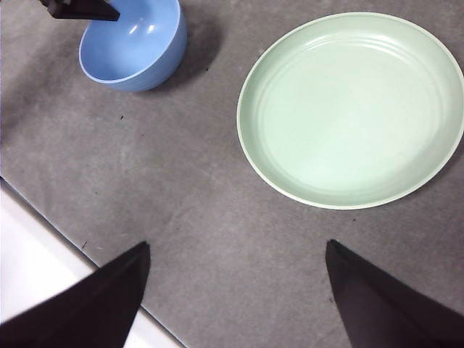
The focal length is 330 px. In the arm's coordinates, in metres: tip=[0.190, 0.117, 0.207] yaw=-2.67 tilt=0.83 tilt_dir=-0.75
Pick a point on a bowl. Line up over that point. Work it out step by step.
Bowl: at (134, 43)
Spot straight below the gripper: (309, 286)
Offset right in the picture ≈ -0.198 m
Offset up in the picture ≈ 0.295 m
Picture right, in the arm's axes = (cos(yaw), sin(yaw)) = (cos(-2.67), sin(-2.67)) = (-0.891, -0.454)
Picture up, in the arm's axes = (-sin(yaw), cos(yaw)) = (0.454, -0.891)
Move = offset right × picture right + offset up × picture up = -0.198 × (-0.891, -0.454) + 0.295 × (0.454, -0.891) = (0.310, -0.173) m
Target = tip + move = (0.190, 0.117) + (0.310, -0.173) = (0.500, -0.056) m
Length of the move = √(0.310² + (-0.173)²) = 0.355 m
Lined up before the move (within 0.02 m)? 0.355 ≥ 0.02, so no
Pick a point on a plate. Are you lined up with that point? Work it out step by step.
Plate: at (355, 109)
Spot straight below the gripper: (309, 286)
Offset right in the picture ≈ 0.057 m
Offset up in the picture ≈ 0.163 m
Picture right, in the arm's axes = (cos(yaw), sin(yaw)) = (cos(-2.67), sin(-2.67)) = (-0.891, -0.454)
Picture up, in the arm's axes = (-sin(yaw), cos(yaw)) = (0.454, -0.891)
Move = offset right × picture right + offset up × picture up = 0.057 × (-0.891, -0.454) + 0.163 × (0.454, -0.891) = (0.023, -0.171) m
Target = tip + move = (0.190, 0.117) + (0.023, -0.171) = (0.213, -0.054) m
Length of the move = √(0.023² + (-0.171)²) = 0.173 m
Lined up (within 0.02 m)? 0.173 ≥ 0.02, so no
